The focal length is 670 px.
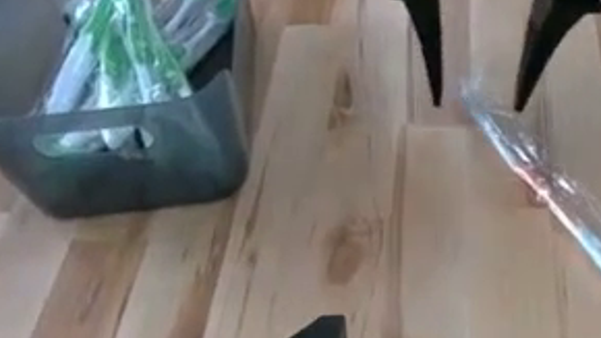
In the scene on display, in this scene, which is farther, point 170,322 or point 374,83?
point 374,83

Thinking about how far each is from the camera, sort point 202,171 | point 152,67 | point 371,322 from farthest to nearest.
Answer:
point 152,67 > point 202,171 > point 371,322

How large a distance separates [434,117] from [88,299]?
22.6cm

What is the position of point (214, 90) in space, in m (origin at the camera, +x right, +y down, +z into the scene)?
(-0.040, -0.038, 0.351)

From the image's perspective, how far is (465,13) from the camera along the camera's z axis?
49.2cm

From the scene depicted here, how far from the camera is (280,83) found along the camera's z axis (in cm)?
46.7

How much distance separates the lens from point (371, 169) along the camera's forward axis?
0.403m

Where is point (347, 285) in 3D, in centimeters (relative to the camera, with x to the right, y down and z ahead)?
(2.5, 6.1, 35.0)

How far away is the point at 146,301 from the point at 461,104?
223mm

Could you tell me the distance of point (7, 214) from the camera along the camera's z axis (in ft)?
1.391

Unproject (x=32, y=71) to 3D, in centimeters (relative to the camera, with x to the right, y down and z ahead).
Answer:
(-15.8, -5.6, 44.6)

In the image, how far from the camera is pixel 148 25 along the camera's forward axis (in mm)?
436

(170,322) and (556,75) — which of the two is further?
(556,75)

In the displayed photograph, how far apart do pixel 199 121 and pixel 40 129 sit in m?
0.076

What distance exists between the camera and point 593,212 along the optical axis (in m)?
0.354

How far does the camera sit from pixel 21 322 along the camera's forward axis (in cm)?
36.9

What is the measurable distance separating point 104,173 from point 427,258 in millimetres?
177

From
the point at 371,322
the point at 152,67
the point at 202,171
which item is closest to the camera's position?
the point at 371,322

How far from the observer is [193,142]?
36.2cm

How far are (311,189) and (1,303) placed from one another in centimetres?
17.5

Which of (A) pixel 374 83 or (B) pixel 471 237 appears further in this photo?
(A) pixel 374 83

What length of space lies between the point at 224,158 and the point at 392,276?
0.112 metres

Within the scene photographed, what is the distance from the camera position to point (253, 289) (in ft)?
1.176
